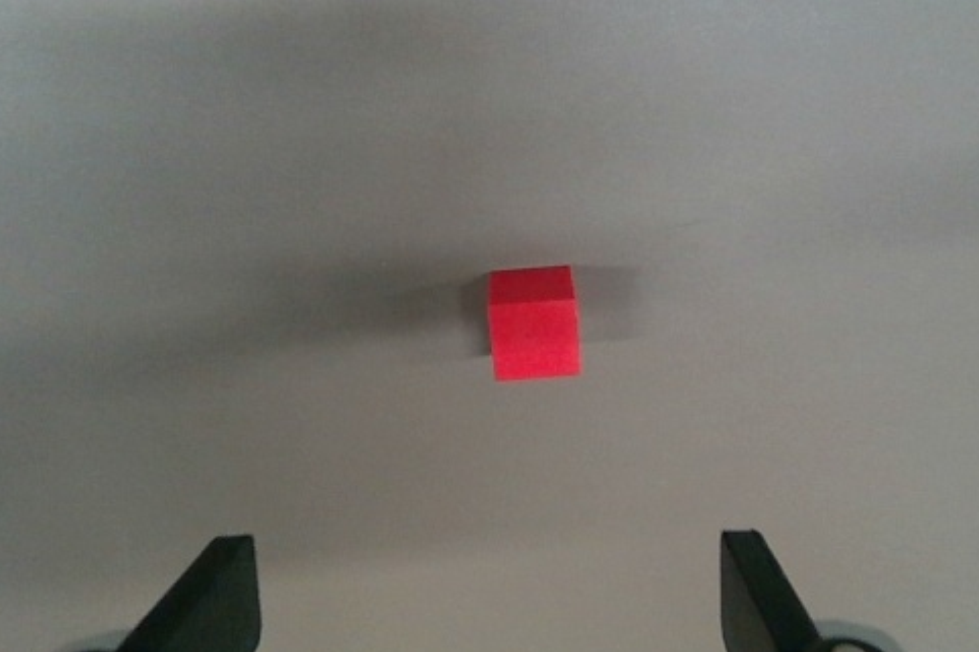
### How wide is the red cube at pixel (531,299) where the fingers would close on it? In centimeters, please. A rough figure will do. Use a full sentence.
For the red cube at pixel (531,299), the width is 3 centimeters.

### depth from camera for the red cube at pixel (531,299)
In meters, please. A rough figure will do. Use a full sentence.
The depth of the red cube at pixel (531,299) is 0.31 meters.

